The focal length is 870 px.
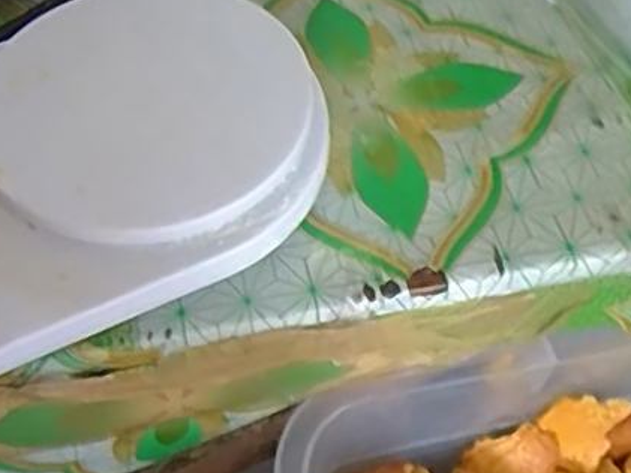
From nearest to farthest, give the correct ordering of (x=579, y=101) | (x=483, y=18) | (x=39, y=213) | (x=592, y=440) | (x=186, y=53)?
(x=39, y=213) < (x=186, y=53) < (x=579, y=101) < (x=483, y=18) < (x=592, y=440)

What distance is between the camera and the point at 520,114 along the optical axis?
0.395 meters

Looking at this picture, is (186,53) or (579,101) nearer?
(186,53)

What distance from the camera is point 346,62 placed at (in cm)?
41.5

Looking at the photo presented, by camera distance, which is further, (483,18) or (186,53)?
(483,18)

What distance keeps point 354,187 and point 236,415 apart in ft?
0.371

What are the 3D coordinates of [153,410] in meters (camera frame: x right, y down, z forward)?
(-0.066, 0.071, 0.354)

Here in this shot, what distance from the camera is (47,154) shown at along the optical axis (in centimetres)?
33.3

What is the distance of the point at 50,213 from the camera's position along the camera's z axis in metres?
0.321

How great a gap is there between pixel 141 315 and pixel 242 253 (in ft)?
0.147

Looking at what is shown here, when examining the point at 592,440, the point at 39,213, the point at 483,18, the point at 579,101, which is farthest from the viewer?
the point at 592,440

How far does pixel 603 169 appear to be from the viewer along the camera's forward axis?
0.375 metres

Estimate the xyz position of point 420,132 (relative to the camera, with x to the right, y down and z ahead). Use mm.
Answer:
(46, -47, 389)

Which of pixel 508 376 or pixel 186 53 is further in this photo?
pixel 508 376

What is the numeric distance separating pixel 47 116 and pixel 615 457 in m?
0.380

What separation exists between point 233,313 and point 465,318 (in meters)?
0.096

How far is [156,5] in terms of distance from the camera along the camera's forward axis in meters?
0.380

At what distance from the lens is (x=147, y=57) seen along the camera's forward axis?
0.361 metres

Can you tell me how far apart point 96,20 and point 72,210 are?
0.103 metres

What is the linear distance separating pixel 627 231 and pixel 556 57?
0.102 meters

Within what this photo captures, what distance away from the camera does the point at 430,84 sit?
0.405m

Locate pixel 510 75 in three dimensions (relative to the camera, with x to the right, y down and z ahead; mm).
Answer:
(89, -75, 409)

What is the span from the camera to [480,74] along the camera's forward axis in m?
0.409
